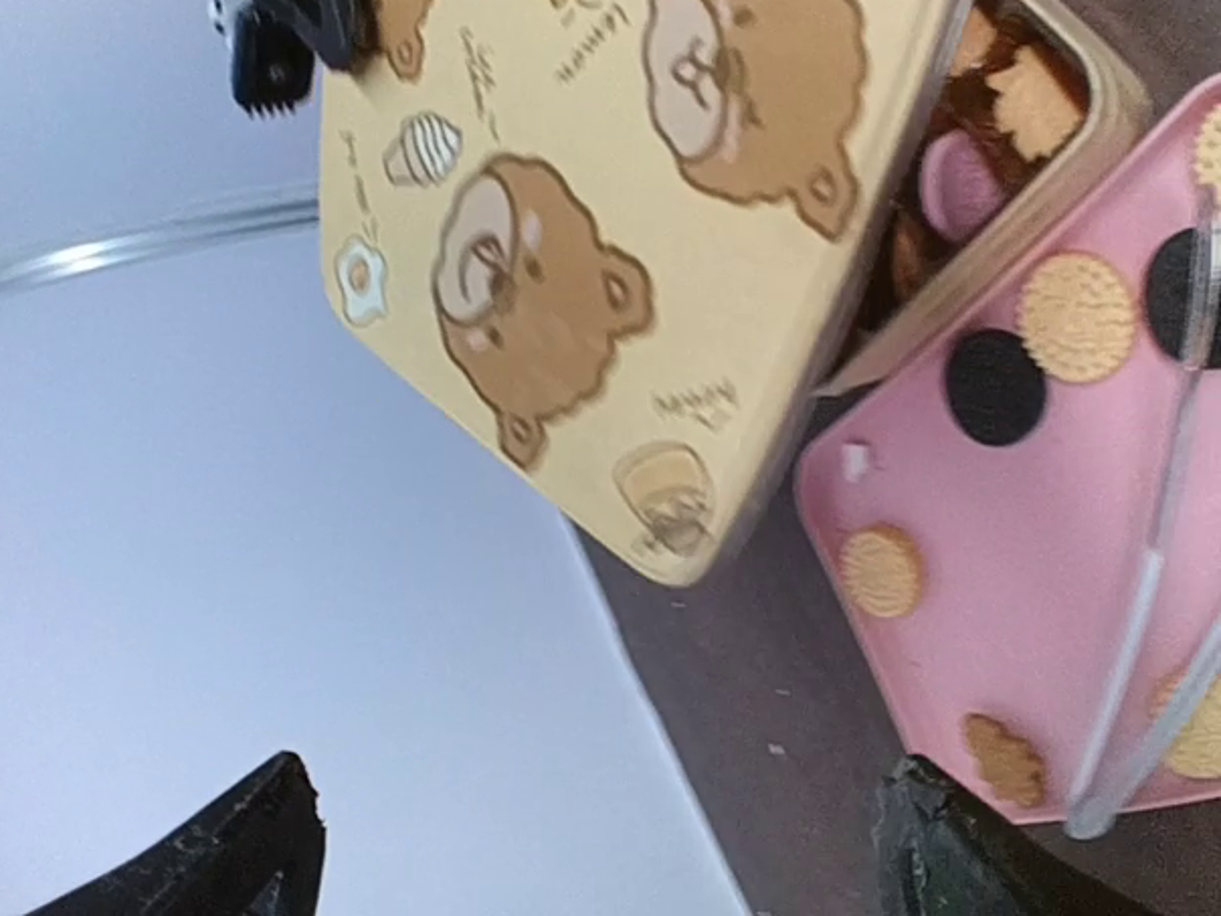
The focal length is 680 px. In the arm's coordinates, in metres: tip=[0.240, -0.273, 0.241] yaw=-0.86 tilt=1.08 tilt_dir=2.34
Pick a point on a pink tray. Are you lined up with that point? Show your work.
Pink tray: at (1029, 530)
Going straight down, the gripper lands at: (1158, 465)
Gap right in the image ≈ -0.043 m
Gap up in the image ≈ -0.050 m
Image right, in the arm's axes = (cos(yaw), sin(yaw)) = (cos(-0.86), sin(-0.86)) = (0.652, -0.758)
Image up, in the arm's axes = (-sin(yaw), cos(yaw)) = (0.758, 0.652)
Move = gap right × image right + gap up × image up = -0.043 × (0.652, -0.758) + (-0.050) × (0.758, 0.652) = (-0.066, 0.000) m
Goal = tip + move = (0.240, -0.273) + (-0.066, 0.000) = (0.174, -0.273) m
Length of the move = √((-0.066)² + 0.000²) = 0.066 m
Lined up (within 0.02 m)? 0.066 ≥ 0.02, so no
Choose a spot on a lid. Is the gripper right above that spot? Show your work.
Lid: at (607, 166)
Going straight down, the gripper lands at: (1158, 465)
Gap right in the image ≈ -0.082 m
Gap up in the image ≈ 0.081 m
Image right, in the arm's axes = (cos(yaw), sin(yaw)) = (cos(-0.86), sin(-0.86)) = (0.652, -0.758)
Image up, in the arm's axes = (-sin(yaw), cos(yaw)) = (0.758, 0.652)
Move = gap right × image right + gap up × image up = -0.082 × (0.652, -0.758) + 0.081 × (0.758, 0.652) = (0.008, 0.115) m
Goal = tip + move = (0.240, -0.273) + (0.008, 0.115) = (0.248, -0.158) m
Length of the move = √(0.008² + 0.115²) = 0.115 m
Lined up (within 0.02 m)? 0.115 ≥ 0.02, so no
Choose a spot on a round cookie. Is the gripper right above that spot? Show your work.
Round cookie: at (1074, 304)
Going straight down, the gripper lands at: (1158, 465)
Gap right in the image ≈ -0.046 m
Gap up in the image ≈ 0.046 m
Image right, in the arm's axes = (cos(yaw), sin(yaw)) = (cos(-0.86), sin(-0.86)) = (0.652, -0.758)
Image up, in the arm's axes = (-sin(yaw), cos(yaw)) = (0.758, 0.652)
Move = gap right × image right + gap up × image up = -0.046 × (0.652, -0.758) + 0.046 × (0.758, 0.652) = (0.005, 0.065) m
Goal = tip + move = (0.240, -0.273) + (0.005, 0.065) = (0.245, -0.208) m
Length of the move = √(0.005² + 0.065²) = 0.065 m
Lined up (within 0.02 m)? 0.065 ≥ 0.02, so no
